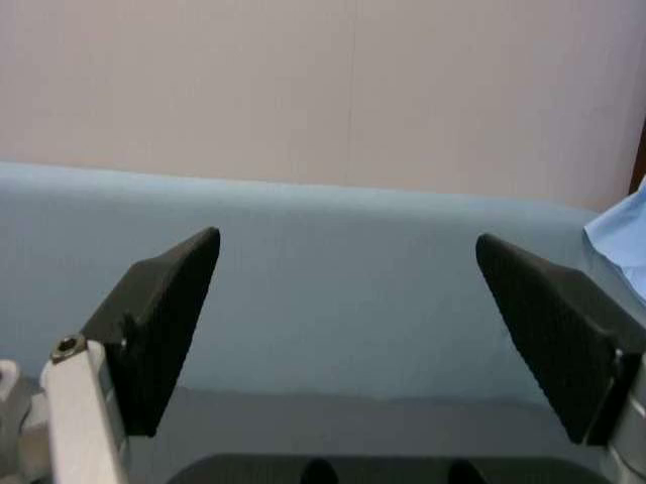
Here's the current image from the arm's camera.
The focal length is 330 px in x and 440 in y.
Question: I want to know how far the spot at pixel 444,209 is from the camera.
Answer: approx. 76.9 cm

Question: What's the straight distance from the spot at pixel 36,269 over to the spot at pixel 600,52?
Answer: approx. 139.4 cm

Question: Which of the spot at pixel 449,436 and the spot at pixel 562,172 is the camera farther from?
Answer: the spot at pixel 562,172

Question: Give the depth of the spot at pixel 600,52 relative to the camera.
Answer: approx. 79.9 cm

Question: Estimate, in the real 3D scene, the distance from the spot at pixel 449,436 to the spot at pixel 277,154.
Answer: approx. 62.7 cm

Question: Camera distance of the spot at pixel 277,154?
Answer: approx. 84.5 cm

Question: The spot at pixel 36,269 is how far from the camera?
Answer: approx. 74.5 cm

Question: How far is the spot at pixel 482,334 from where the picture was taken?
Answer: approx. 78.0 cm

